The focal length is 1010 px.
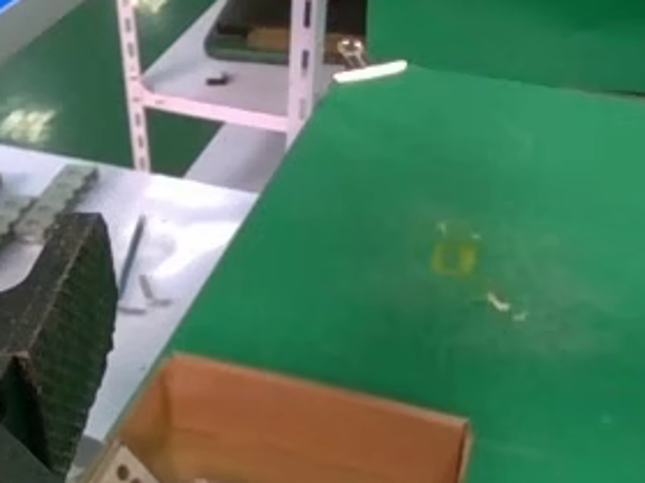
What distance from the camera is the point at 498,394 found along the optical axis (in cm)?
63.4

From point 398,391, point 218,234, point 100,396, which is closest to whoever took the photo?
point 398,391

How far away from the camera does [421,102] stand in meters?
0.921

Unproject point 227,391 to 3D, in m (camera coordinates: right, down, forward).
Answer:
(-0.053, 0.084, 0.578)

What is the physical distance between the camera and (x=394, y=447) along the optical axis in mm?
567

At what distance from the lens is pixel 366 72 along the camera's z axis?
0.968 meters

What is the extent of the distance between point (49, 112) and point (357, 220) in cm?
169.8

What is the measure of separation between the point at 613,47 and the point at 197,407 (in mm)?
1029

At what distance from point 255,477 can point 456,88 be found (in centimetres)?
48.6

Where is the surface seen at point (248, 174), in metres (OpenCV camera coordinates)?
(-0.151, -0.141, 2.093)

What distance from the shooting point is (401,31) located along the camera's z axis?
1.468 meters

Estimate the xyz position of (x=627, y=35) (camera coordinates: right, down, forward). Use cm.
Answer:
(43.3, -29.2, 139.6)

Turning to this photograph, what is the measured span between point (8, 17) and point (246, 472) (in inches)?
11.48

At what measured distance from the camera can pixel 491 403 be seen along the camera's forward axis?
24.68 inches

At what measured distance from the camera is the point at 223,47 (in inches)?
75.50

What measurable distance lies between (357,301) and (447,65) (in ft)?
2.781

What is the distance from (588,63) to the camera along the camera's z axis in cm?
143.0

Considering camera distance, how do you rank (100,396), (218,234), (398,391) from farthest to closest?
(218,234), (100,396), (398,391)

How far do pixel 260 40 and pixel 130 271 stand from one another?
1.128m

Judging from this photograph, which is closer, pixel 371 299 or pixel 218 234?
pixel 371 299

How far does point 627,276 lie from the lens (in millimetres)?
727

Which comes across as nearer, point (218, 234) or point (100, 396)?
point (100, 396)
